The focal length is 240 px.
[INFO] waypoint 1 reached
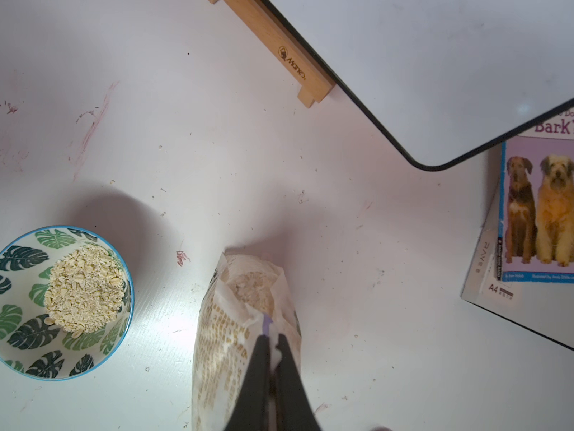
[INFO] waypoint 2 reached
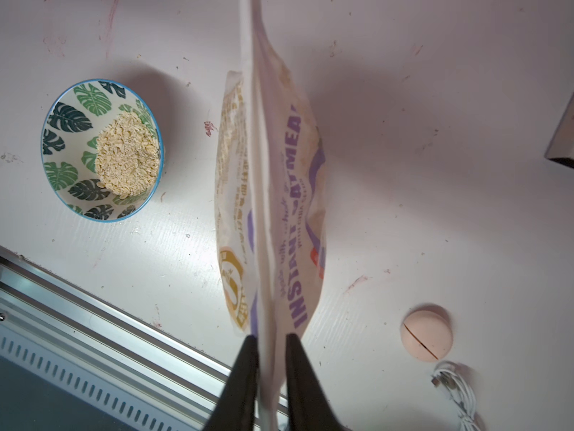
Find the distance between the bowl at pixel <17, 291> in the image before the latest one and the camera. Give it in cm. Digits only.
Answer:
20.1
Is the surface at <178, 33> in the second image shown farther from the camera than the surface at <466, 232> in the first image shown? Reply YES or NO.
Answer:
NO
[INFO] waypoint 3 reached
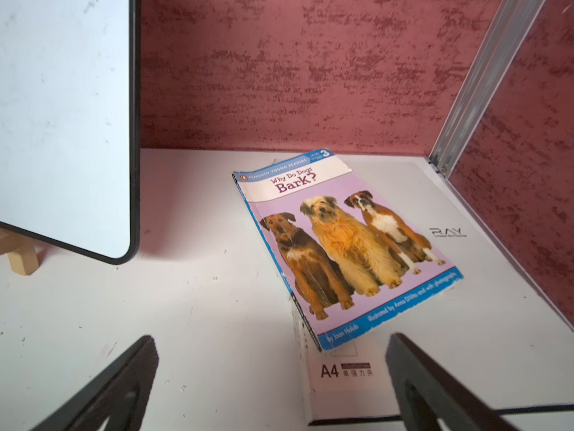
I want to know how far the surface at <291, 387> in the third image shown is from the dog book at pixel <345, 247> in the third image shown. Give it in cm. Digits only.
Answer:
12.5
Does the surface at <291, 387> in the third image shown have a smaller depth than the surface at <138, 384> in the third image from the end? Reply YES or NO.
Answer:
YES
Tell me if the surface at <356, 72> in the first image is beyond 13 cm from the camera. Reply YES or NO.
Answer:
YES
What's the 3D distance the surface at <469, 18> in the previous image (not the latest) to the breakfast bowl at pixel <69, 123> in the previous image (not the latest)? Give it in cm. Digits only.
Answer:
40.8
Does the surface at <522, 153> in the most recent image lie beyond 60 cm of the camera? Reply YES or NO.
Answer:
NO
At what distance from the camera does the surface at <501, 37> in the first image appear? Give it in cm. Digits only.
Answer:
17.4
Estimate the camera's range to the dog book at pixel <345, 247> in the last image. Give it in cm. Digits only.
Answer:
25.1
